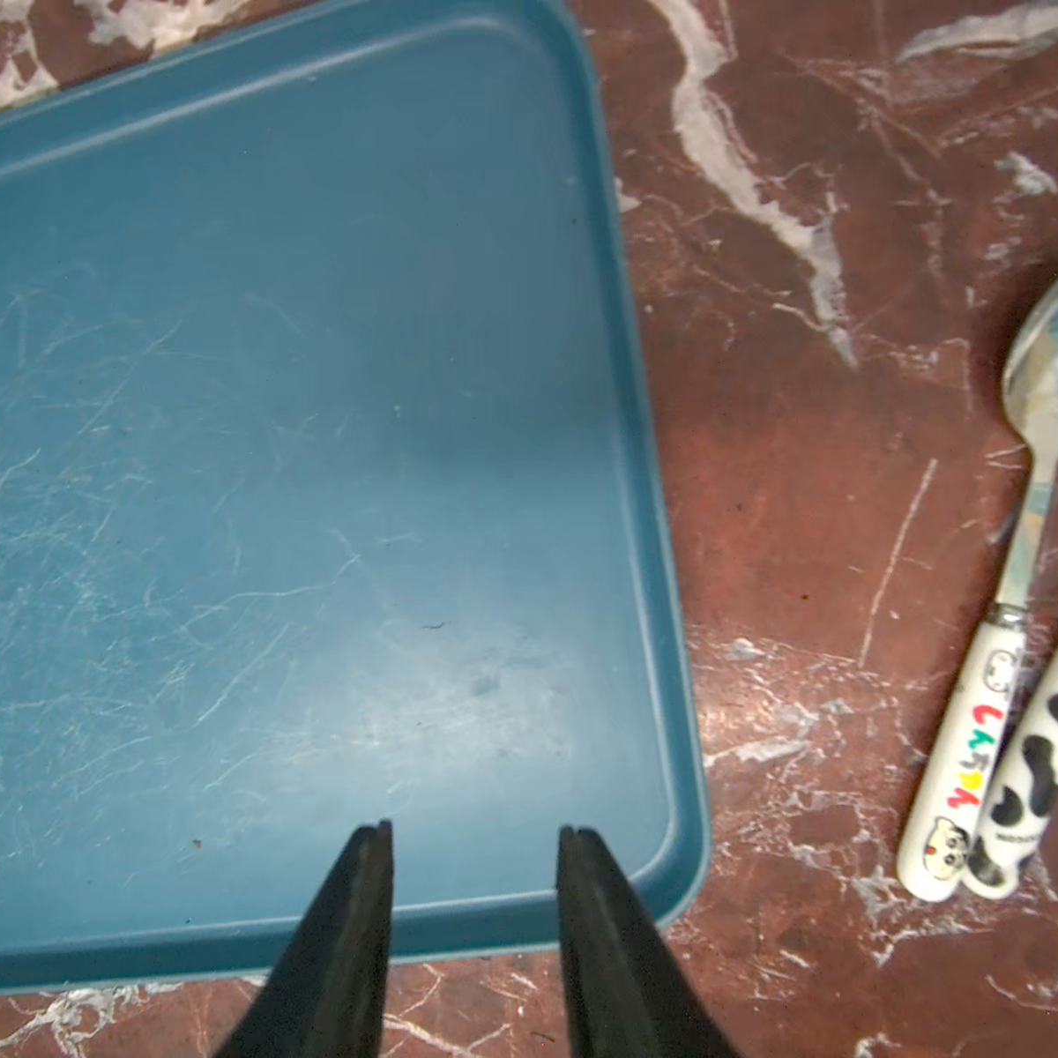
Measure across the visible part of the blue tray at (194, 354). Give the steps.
Physical size ~ 27.6 cm
Edge pixels: (78, 90), (208, 974)
Size in the image = sqrt((208 - 78)**2 + (974 - 90)**2) = 894 px
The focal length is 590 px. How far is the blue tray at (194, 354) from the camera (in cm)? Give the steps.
Depth = focal length * physical size / size in the image = 590 * 27.6 / 894 = 18.2 cm
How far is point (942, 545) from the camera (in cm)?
17.3
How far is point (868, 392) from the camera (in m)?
0.169
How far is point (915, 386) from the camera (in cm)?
16.7
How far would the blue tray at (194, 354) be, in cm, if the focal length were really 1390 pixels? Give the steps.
Depth = focal length * physical size / size in the image = 1390 * 27.6 / 894 = 42.9 cm
